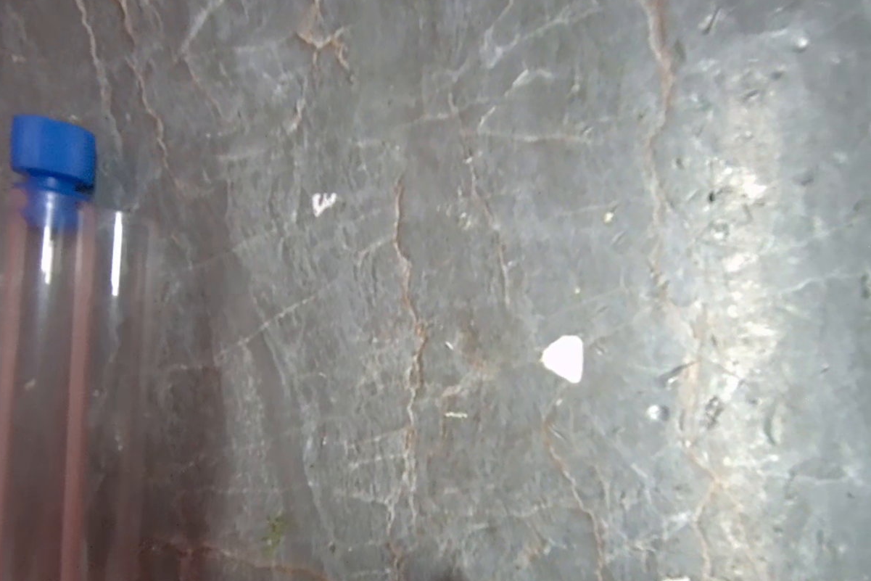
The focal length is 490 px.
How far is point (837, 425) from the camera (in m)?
0.09
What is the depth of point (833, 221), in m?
0.09
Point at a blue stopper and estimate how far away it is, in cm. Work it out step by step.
Location: (53, 149)
Edge pixels: (46, 177), (63, 121)
Apparent size = √((63 - 46)² + (177 - 121)²) = 59 px
Real size ≈ 1.1 cm
Depth = focal length × real size / apparent size = 490 × 1.1 / 59 = 9.1 cm
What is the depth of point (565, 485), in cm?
10.0
